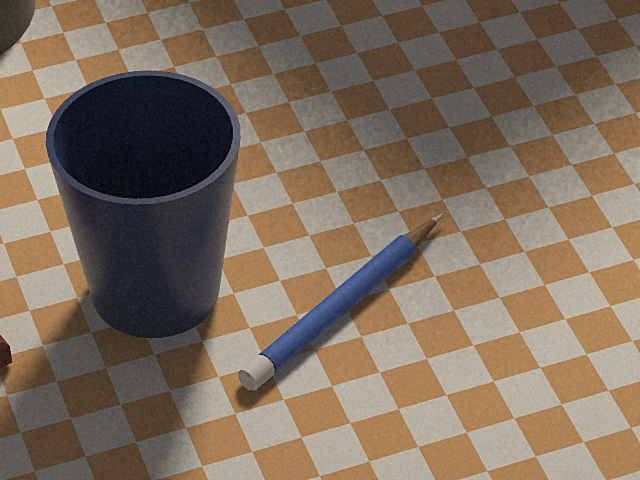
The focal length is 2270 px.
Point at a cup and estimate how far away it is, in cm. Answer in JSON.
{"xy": [142, 155], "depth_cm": 93.7}
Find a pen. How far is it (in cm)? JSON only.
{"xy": [333, 307], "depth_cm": 93.2}
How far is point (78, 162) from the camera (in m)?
0.917
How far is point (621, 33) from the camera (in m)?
1.066
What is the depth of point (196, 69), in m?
1.049
